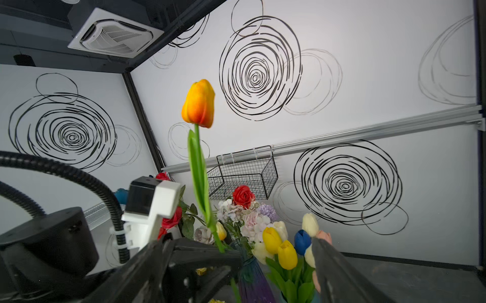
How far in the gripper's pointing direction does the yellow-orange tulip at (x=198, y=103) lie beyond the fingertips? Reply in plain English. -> The gripper's remaining advance to be level with the yellow-orange tulip at (x=198, y=103) is 9.9 centimeters.
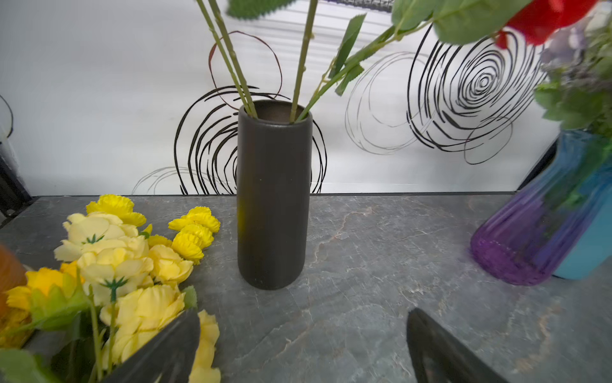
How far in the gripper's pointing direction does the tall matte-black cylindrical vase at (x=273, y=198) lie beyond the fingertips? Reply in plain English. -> The gripper's remaining advance to be level with the tall matte-black cylindrical vase at (x=273, y=198) is 12.7 centimeters.
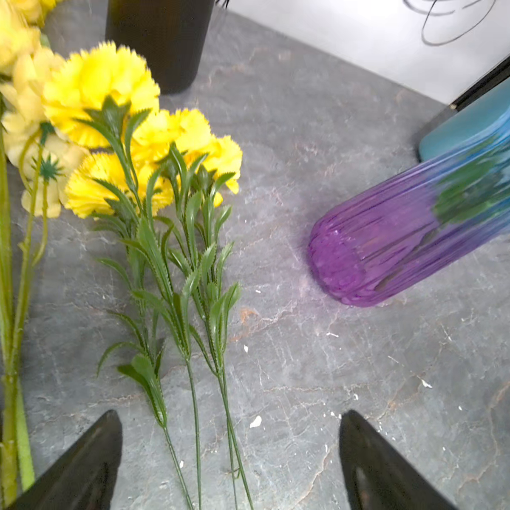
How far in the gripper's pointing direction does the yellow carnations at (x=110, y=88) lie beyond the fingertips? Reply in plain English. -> The gripper's remaining advance to be level with the yellow carnations at (x=110, y=88) is 12.9 centimeters.
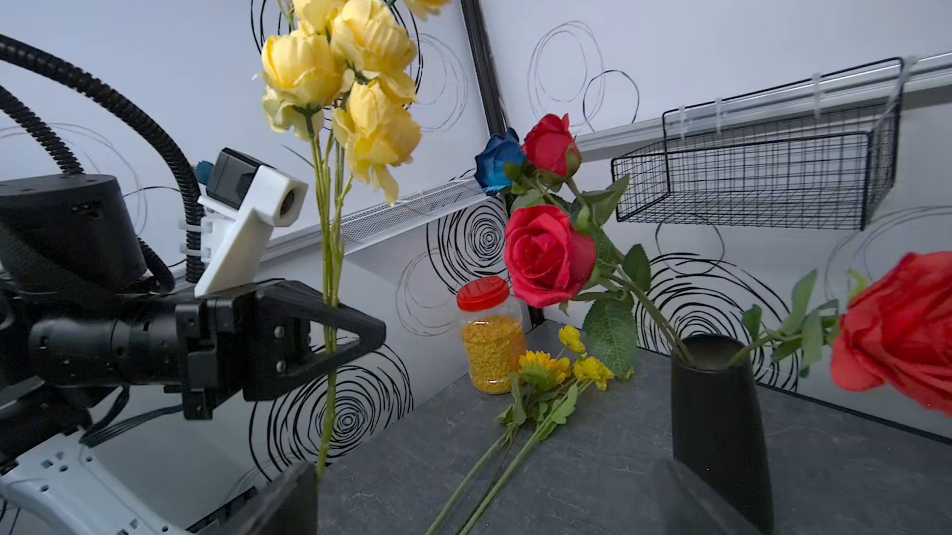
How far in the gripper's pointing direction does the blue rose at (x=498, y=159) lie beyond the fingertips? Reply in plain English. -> The gripper's remaining advance to be level with the blue rose at (x=498, y=159) is 32.2 centimeters.
